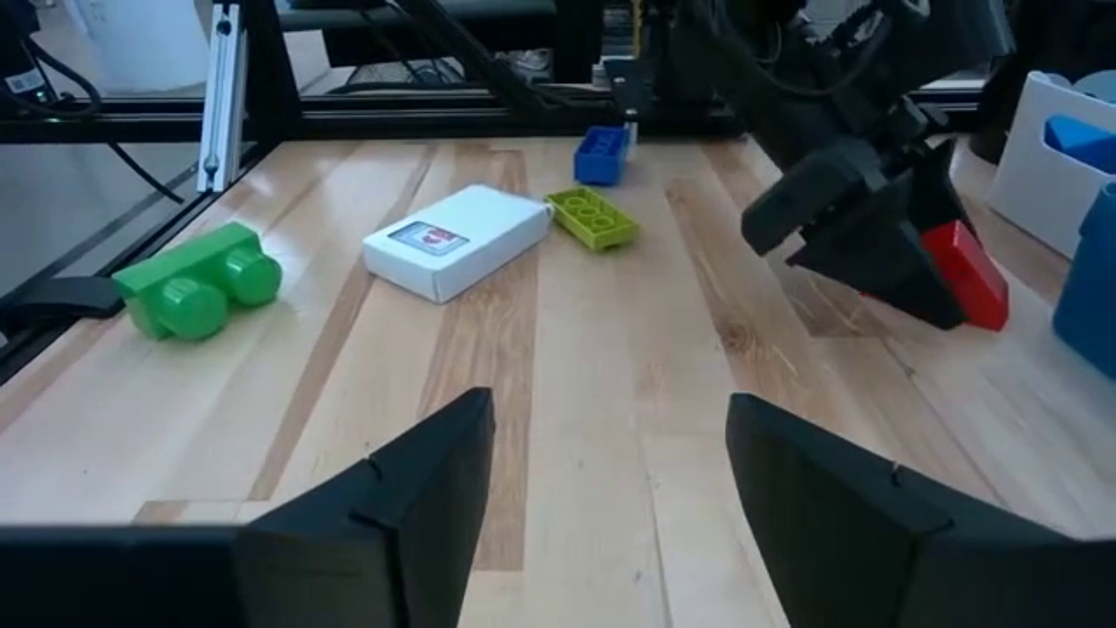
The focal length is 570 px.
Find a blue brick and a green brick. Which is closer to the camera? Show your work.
Blue brick: at (602, 150), depth ~ 41.1 cm
Green brick: at (211, 273), depth ~ 27.7 cm
Compare the depths: 27.7 < 41.1
Answer: green brick
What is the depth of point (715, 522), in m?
0.189
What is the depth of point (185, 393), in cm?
24.2
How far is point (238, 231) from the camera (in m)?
0.293
